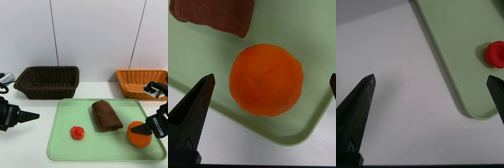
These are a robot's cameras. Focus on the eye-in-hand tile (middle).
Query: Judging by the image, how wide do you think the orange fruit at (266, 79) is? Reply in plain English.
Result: The orange fruit at (266, 79) has a width of 6.7 cm.
